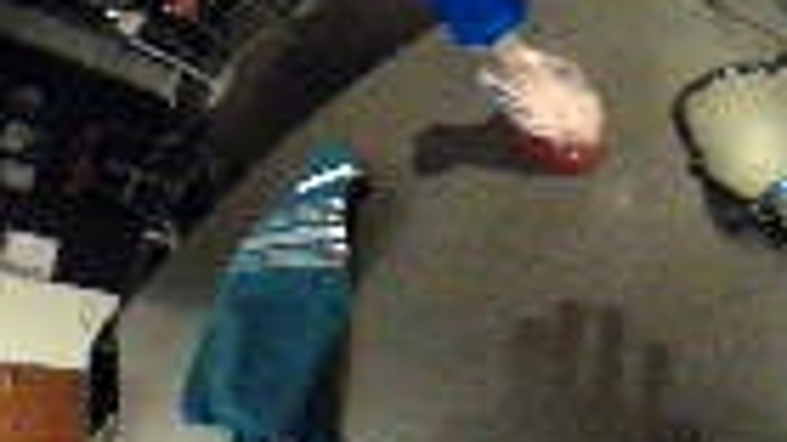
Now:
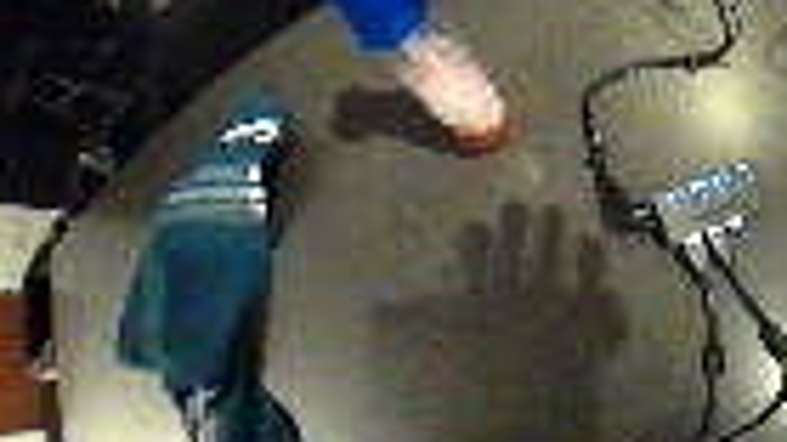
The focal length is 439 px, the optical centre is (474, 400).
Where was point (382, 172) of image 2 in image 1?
[469, 203]
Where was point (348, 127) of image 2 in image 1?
[430, 163]
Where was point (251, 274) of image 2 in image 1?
[331, 318]
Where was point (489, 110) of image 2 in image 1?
[585, 122]
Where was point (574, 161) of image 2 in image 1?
[675, 168]
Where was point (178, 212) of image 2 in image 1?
[254, 257]
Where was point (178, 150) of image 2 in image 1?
[248, 208]
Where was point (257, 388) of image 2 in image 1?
[338, 441]
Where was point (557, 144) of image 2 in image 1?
[655, 153]
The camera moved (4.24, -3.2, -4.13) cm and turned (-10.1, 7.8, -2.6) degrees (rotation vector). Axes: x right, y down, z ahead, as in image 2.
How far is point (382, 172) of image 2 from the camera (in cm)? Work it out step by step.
In image 1: (469, 203)
Lens distortion: too large to triangulate
Depth by eye ≈ 40.2 cm
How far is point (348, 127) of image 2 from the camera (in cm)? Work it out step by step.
In image 1: (430, 163)
Lens distortion: too large to triangulate
Depth by eye ≈ 41.3 cm
